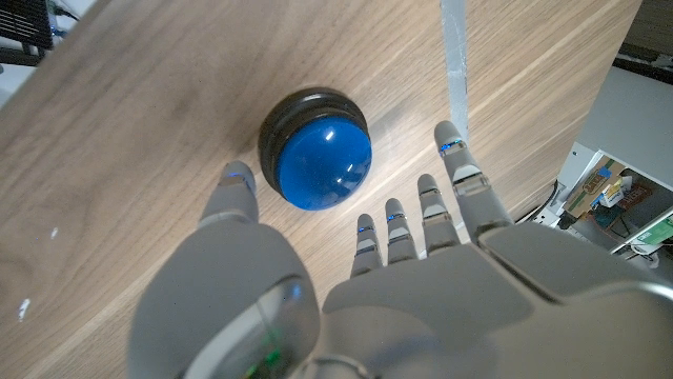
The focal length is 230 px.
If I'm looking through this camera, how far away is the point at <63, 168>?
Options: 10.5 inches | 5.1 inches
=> 5.1 inches
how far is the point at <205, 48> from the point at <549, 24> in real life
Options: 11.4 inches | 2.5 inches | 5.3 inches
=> 11.4 inches
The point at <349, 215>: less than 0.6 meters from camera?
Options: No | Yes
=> Yes
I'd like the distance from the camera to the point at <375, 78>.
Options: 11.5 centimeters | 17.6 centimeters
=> 17.6 centimeters
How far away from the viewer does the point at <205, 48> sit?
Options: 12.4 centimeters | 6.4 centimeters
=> 12.4 centimeters
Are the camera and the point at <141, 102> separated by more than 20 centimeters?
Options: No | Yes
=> No
